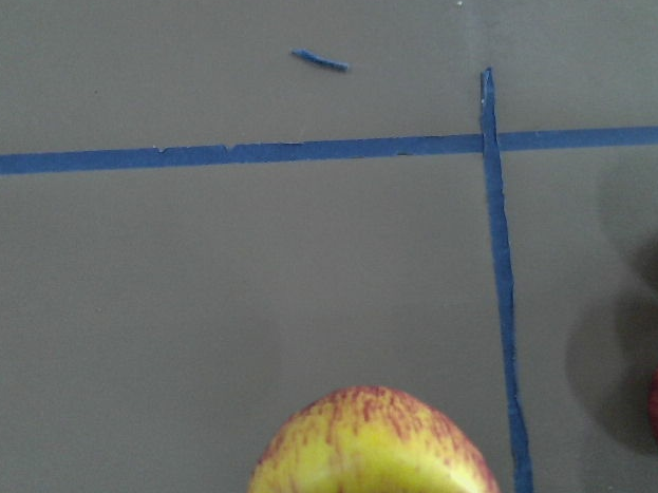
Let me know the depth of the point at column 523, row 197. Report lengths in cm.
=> 26
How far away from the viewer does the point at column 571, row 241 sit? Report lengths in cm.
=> 26
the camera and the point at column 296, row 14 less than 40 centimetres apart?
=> yes
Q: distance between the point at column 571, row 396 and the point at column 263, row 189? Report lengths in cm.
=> 19
